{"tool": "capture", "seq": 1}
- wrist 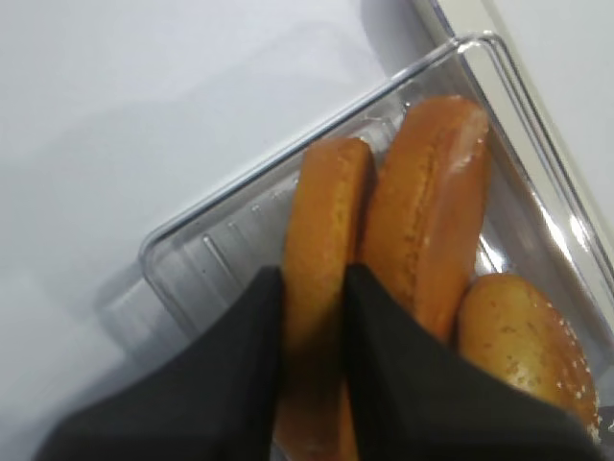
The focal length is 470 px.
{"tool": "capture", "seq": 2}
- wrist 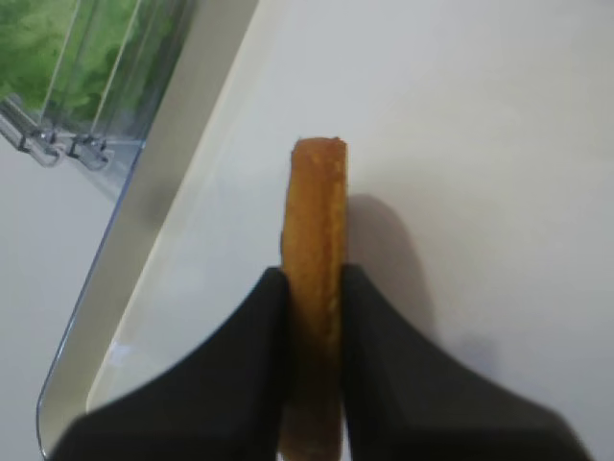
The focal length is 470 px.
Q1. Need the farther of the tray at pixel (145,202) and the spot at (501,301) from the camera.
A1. The tray at pixel (145,202) is further.

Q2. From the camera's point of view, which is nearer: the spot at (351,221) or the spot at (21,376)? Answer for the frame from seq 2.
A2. The spot at (351,221) is nearer.

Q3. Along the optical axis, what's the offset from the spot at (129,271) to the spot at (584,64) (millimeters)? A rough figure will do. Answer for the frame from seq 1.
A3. by 37 mm

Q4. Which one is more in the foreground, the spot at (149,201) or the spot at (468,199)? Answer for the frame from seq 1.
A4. The spot at (468,199) is the nearer one.

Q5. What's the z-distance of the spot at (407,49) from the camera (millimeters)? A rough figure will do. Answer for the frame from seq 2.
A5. 185 mm or so.

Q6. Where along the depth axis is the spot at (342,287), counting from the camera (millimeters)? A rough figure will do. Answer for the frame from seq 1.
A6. 111 mm from the camera.

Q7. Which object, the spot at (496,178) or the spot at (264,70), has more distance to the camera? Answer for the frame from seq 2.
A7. The spot at (264,70) is further away.

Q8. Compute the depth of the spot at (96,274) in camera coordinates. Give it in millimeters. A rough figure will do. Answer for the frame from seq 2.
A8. Its depth is about 243 mm.

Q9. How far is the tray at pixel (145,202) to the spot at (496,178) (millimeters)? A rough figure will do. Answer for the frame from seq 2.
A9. About 166 mm apart.

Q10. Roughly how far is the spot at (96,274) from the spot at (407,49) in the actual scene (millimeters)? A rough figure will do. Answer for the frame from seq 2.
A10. The distance is about 185 mm.

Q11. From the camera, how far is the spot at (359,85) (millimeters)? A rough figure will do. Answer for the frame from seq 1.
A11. Its depth is about 194 mm.

